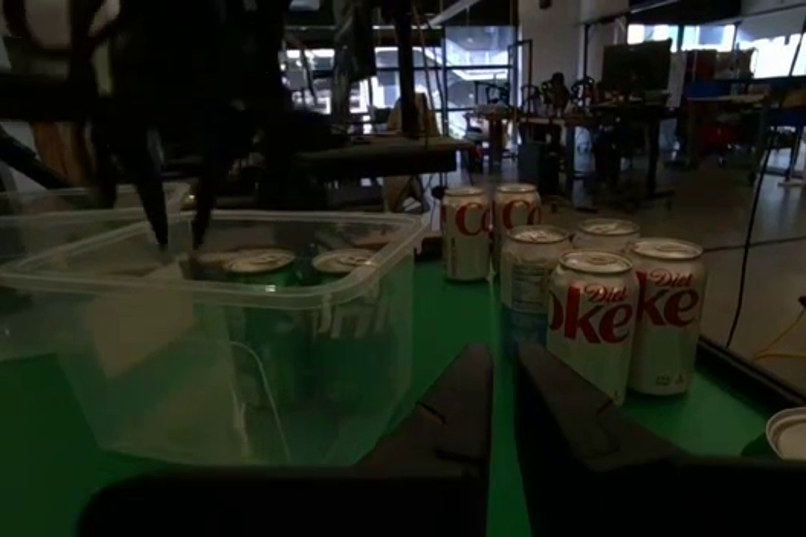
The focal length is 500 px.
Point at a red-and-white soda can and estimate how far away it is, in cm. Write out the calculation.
Position in the image: (672, 276)
Opposite edges: (667, 240), (667, 394)
Span in the image = 394 - 240 = 154 px
Physical span ≈ 12.2 cm
Depth = focal length · physical span / span in the image = 500 · 12.2 / 154 = 39.6 cm
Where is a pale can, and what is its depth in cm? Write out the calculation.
Position in the image: (464, 208)
Opposite edges: (466, 188), (466, 279)
Span in the image = 279 - 188 = 91 px
Physical span ≈ 12.1 cm
Depth = focal length · physical span / span in the image = 500 · 12.1 / 91 = 66.5 cm
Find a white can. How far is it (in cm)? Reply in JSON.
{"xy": [608, 235], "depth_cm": 43.5}
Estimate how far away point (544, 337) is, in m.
0.440
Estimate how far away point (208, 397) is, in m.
0.286
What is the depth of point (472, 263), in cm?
66.8
